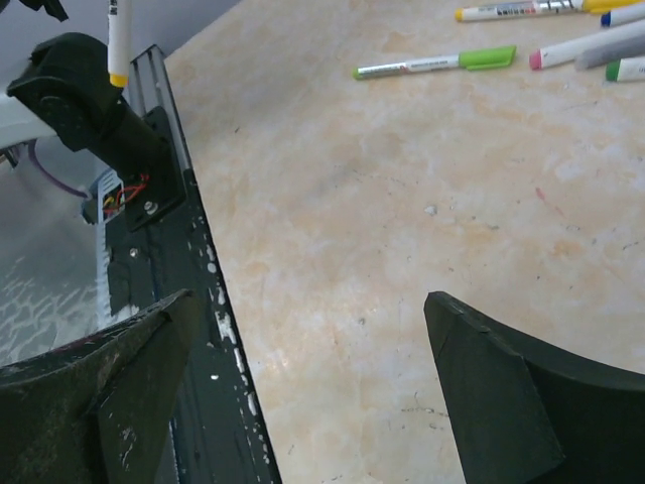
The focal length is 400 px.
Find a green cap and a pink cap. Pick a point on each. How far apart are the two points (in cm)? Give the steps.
Green cap: at (487, 57), depth: about 30.7 cm
Pink cap: at (536, 57), depth: about 28.7 cm
Difference in the image plane: about 3.0 cm
Depth difference = 30.7 - 28.7 = 2.0 cm
Distance = sqrt(difference in the image plane^2 + depth difference^2) = sqrt(3.0^2 + 2.0^2) = 3.6 cm
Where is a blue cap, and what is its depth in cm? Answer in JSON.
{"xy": [606, 19], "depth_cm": 28.0}
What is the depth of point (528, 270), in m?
0.225
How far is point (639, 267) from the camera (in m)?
0.202
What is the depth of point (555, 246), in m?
0.225
